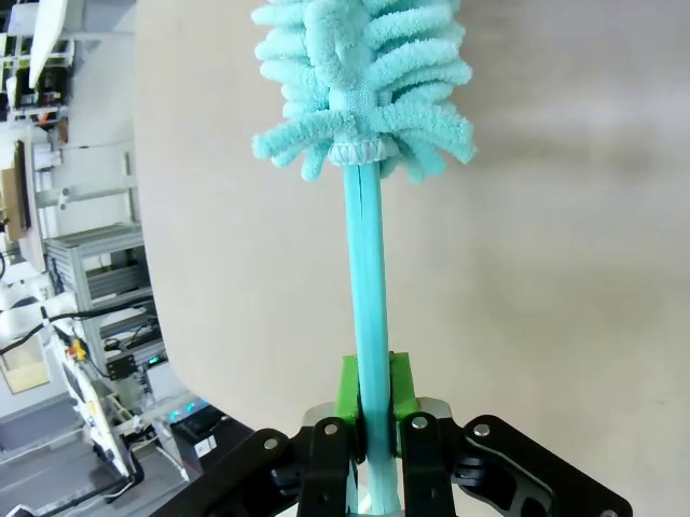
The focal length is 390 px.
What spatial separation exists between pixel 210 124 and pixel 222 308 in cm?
18.5

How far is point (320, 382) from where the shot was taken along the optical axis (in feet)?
1.06

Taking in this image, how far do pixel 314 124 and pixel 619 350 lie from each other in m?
0.19

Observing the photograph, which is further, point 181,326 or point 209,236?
point 181,326

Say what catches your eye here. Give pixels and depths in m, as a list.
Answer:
- teal duster (367, 270): 0.116 m

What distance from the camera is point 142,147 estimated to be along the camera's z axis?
0.43m

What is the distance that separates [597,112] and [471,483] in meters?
0.17

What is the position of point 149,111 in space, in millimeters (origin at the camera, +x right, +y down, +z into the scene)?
(-241, -186, 406)

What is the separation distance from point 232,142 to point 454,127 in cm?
25.9

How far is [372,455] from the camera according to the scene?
0.12 metres

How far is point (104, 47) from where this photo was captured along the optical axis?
8.223 feet

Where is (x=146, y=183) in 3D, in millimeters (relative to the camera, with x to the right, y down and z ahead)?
(-256, -103, 443)

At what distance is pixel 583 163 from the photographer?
0.17 metres

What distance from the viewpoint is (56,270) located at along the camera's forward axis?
160.7cm

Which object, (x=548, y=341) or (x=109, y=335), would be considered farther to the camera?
(x=109, y=335)

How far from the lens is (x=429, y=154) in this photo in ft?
0.40

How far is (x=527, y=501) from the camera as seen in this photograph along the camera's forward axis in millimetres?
80

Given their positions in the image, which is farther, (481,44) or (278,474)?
(481,44)
